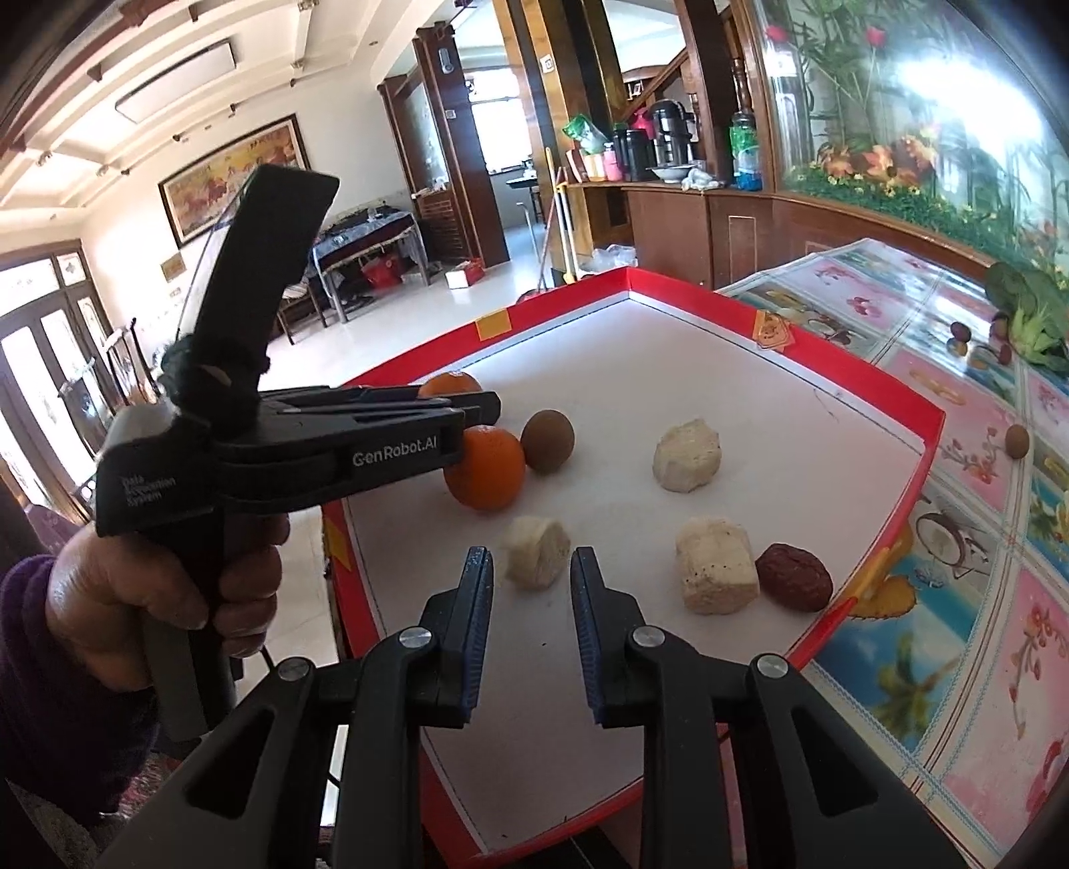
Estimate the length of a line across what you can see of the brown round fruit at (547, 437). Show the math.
Physical span ≈ 2.6 cm
Opposite edges: (540, 410), (556, 470)
Span in the image = √((556 - 540)² + (470 - 410)²) = 62 px
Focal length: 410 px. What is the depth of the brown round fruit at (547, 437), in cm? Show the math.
Depth = focal length · physical span / span in the image = 410 · 2.6 / 62 = 17.2 cm
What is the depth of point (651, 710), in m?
0.062
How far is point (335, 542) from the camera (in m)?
0.145
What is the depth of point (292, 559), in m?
1.219
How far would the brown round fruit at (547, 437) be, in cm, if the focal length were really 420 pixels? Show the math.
Depth = focal length · physical span / span in the image = 420 · 2.6 / 62 = 17.6 cm
